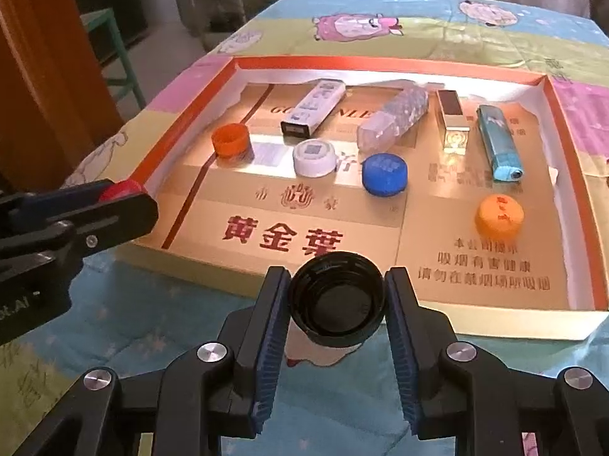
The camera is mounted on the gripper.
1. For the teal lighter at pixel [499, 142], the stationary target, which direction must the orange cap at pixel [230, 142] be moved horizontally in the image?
right
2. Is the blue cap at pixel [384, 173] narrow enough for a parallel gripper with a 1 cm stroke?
no
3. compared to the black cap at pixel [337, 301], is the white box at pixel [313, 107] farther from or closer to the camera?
farther
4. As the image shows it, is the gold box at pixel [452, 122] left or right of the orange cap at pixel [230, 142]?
right
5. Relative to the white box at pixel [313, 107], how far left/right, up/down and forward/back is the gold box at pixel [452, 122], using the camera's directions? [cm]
right 10.3 cm, then down 1.6 cm, then back 3.7 cm
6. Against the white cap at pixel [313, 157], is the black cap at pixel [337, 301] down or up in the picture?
down
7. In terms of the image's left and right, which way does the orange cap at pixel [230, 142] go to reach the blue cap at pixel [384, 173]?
right
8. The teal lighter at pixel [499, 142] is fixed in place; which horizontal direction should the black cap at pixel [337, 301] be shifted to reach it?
right
